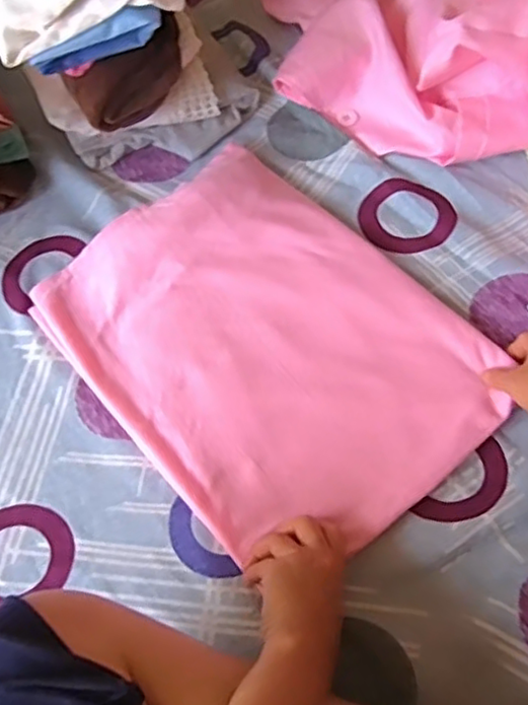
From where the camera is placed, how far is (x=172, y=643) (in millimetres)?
420

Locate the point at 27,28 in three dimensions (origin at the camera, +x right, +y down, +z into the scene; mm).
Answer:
(-202, -277, 551)

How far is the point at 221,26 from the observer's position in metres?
0.777

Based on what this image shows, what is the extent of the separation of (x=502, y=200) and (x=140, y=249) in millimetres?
367

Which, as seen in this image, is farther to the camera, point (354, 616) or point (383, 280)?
point (383, 280)

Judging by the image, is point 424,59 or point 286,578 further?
point 424,59

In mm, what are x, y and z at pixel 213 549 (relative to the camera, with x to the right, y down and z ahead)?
(-41, 157, 540)

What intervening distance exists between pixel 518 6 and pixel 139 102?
0.381 metres

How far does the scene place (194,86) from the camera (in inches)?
26.79

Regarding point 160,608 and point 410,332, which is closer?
point 160,608

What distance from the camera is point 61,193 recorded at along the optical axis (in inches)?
27.24

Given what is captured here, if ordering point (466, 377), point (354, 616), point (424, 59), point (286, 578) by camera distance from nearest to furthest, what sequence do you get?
1. point (286, 578)
2. point (354, 616)
3. point (466, 377)
4. point (424, 59)

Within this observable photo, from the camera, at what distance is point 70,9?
0.549 meters

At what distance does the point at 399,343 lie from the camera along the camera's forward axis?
0.594m

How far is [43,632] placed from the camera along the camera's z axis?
0.377 metres

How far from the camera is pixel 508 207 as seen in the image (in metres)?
0.658

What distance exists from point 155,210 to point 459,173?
0.316 meters

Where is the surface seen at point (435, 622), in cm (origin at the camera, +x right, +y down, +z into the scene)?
(13.1, 20.6, 51.5)

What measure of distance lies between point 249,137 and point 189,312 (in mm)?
227

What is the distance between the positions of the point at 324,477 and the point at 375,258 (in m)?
0.212

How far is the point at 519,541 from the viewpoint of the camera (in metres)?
0.532

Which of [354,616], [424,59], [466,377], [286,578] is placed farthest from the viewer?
[424,59]

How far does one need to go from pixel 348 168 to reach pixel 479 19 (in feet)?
0.625
